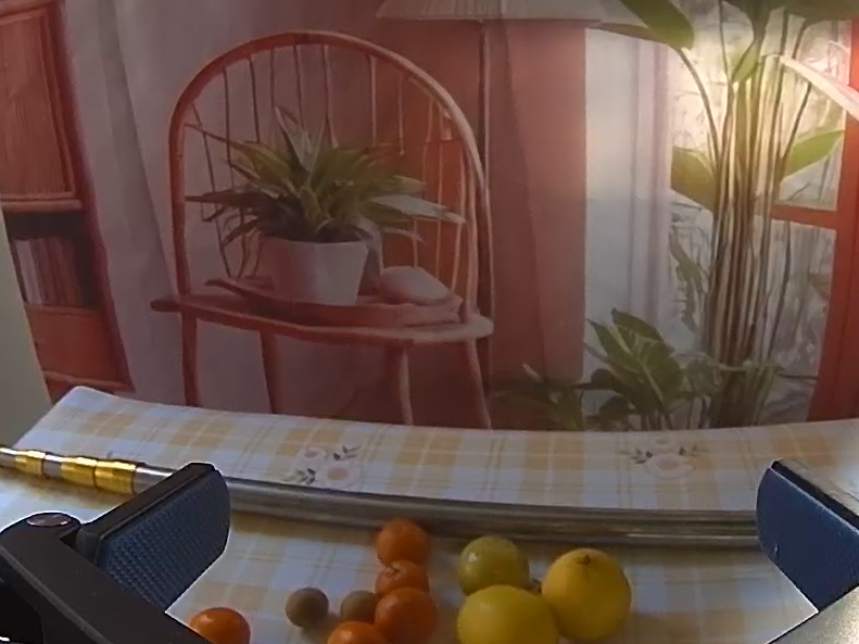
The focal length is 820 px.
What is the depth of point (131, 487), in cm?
59.4
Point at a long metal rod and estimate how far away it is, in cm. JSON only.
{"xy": [431, 521], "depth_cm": 56.0}
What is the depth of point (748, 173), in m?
0.843
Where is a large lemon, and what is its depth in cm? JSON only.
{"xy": [588, 594], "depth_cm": 45.0}
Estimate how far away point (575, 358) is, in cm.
98.4
